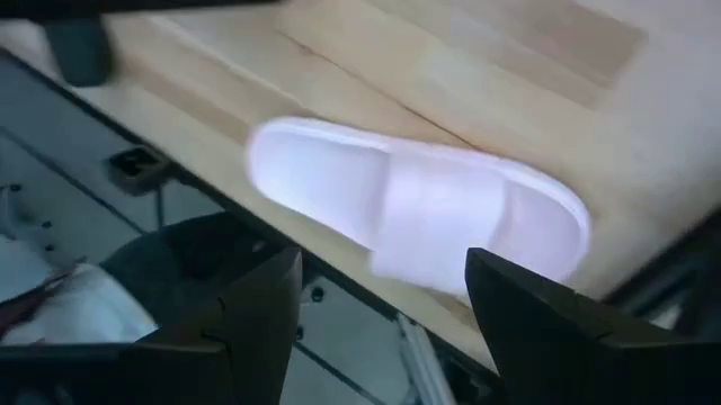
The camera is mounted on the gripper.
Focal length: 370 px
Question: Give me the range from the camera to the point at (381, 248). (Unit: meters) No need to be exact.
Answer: ~0.30 m.

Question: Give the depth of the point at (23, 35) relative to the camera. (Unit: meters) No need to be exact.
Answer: ~0.44 m.

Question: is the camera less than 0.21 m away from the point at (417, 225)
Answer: No.

